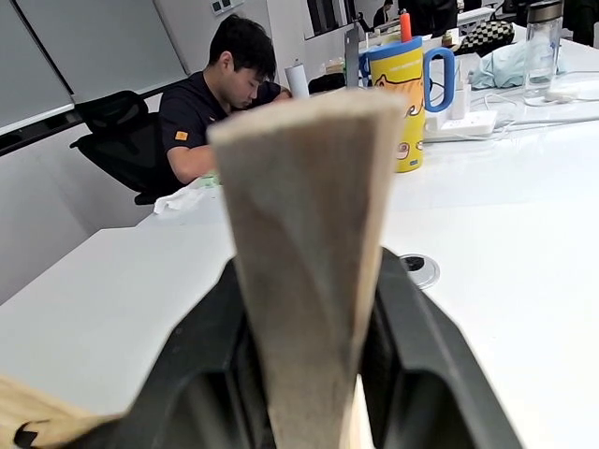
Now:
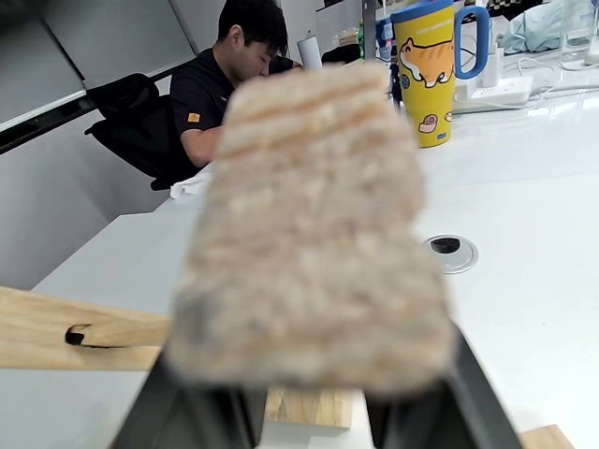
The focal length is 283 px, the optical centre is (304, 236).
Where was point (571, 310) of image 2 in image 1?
[521, 324]
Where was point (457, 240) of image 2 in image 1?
[421, 259]
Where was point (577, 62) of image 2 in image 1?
[538, 98]
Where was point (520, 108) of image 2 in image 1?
[485, 140]
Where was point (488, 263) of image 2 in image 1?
[449, 280]
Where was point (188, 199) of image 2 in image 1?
[171, 215]
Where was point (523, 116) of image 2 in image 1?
[489, 146]
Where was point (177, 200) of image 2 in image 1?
[160, 215]
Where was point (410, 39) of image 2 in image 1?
[383, 75]
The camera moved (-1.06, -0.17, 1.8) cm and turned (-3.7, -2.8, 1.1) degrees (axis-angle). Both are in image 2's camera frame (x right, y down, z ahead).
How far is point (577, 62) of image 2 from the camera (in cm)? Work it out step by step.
In image 1: (538, 98)
Lens distortion: small
Corrected for the turn = (538, 98) rotated by (3.7, 2.8, -1.1) degrees = (568, 63)
Parallax in x = 568 - 577 = -9 px, too small to triangulate
Depth by eye ≈ 55.9 cm
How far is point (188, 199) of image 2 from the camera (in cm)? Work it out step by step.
In image 1: (171, 215)
Lens distortion: small
Corrected for the turn = (171, 215) rotated by (3.7, 2.8, -1.1) degrees = (186, 200)
Parallax in x = 186 - 188 = -2 px, too small to triangulate
Depth by eye ≈ 66.9 cm
